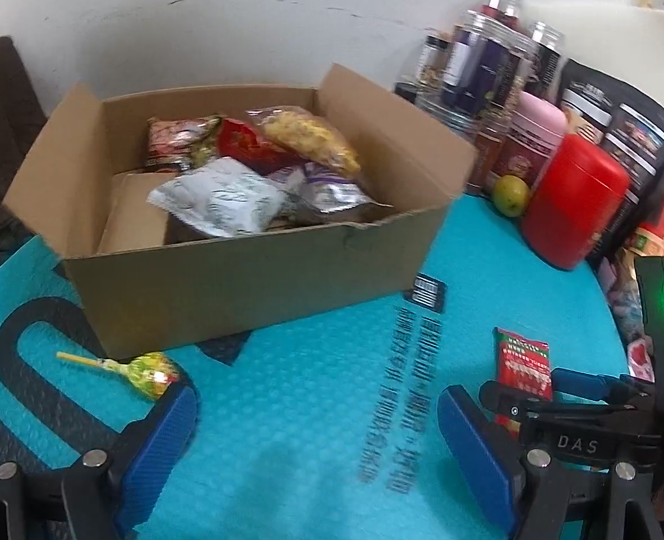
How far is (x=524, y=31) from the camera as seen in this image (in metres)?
0.355

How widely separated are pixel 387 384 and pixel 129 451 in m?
0.169

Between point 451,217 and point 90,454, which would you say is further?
point 451,217

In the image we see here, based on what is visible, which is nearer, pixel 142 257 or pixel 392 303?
pixel 142 257

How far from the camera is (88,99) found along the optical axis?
0.218 metres

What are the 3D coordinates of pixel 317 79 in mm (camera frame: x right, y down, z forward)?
(-21, -331, 532)

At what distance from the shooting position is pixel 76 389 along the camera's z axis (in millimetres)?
154

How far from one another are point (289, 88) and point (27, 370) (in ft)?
1.164

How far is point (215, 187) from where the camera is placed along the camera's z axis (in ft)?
0.730

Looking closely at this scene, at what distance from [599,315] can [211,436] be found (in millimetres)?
422

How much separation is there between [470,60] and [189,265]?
1.096ft

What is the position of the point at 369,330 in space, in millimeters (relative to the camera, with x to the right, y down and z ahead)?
(26, 42, 238)

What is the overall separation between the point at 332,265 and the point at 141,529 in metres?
0.180

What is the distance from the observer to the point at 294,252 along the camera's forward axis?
0.172 metres

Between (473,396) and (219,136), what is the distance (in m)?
0.302

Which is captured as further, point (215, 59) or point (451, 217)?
point (215, 59)

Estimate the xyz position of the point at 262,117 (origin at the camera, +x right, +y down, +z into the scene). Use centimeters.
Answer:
(-6.1, -13.9, 28.6)

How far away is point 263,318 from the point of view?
0.210 m

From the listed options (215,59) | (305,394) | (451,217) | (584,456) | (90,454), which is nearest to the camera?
(90,454)

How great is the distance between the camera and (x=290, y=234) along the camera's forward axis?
6.30 inches

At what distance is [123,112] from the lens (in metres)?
0.266

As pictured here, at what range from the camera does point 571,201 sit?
31.9 cm

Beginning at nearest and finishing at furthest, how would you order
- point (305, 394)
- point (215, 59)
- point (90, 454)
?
point (90, 454)
point (305, 394)
point (215, 59)
